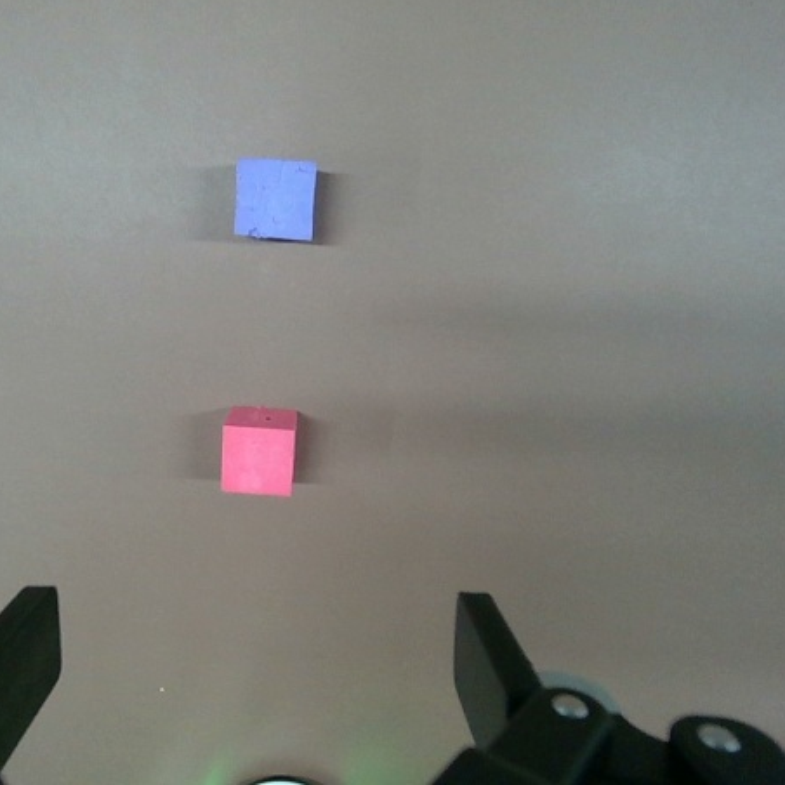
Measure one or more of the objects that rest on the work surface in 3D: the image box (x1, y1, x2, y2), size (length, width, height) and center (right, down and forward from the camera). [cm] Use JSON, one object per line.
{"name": "pink cube", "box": [221, 406, 299, 497], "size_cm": [6.6, 6.1, 5.7], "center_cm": [-11.4, 4.8, 58.4]}

